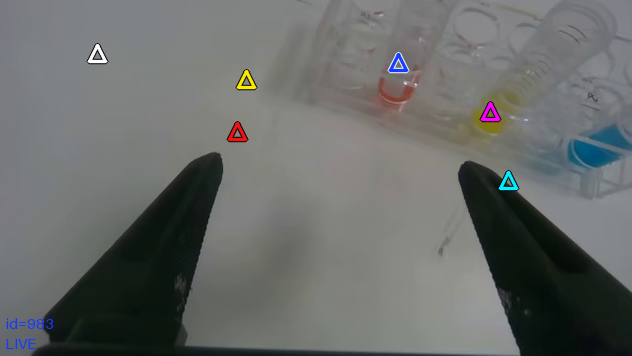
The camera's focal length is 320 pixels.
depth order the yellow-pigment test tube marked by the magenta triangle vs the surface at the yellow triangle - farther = surface at the yellow triangle
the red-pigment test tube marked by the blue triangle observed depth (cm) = 24.1
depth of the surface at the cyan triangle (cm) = 25.5
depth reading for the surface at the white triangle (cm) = 29.9
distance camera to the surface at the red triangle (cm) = 27.3
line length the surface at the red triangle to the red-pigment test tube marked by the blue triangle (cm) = 14.1
